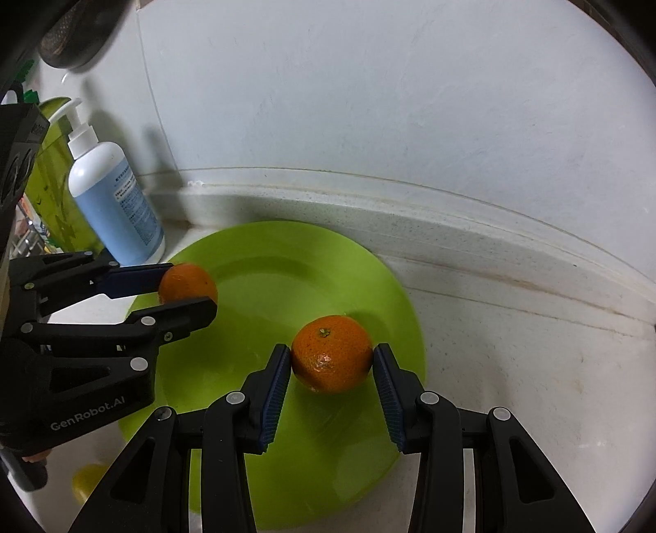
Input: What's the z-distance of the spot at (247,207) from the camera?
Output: Estimated at 20.9 centimetres.
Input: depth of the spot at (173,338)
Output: Close to 10.4 centimetres.
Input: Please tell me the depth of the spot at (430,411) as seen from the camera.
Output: It's roughly 6.8 centimetres from the lens.
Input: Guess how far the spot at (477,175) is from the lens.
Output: Close to 14.6 centimetres.
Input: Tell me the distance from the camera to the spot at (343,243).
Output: About 19.2 centimetres.
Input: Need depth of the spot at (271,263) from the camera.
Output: 19.5 centimetres.
